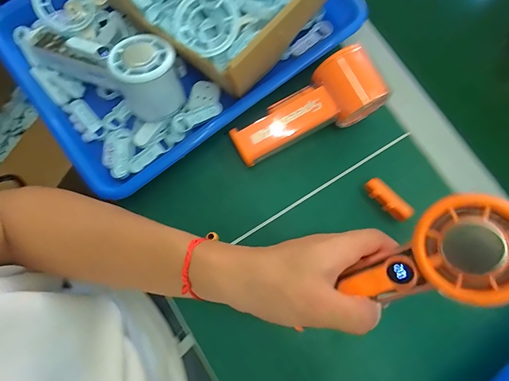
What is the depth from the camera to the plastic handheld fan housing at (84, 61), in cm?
31.7
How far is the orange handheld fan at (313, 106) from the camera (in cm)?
32.7
